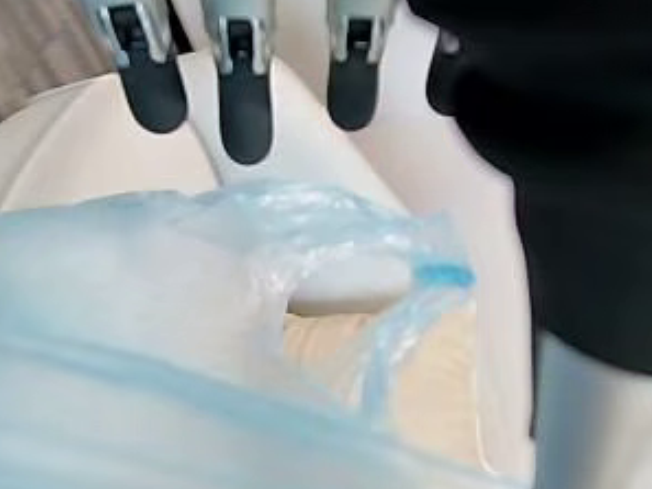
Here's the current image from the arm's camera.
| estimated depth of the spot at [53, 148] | 62.9 cm. |
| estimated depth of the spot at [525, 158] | 5.4 cm. |
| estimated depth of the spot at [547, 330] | 6.2 cm. |
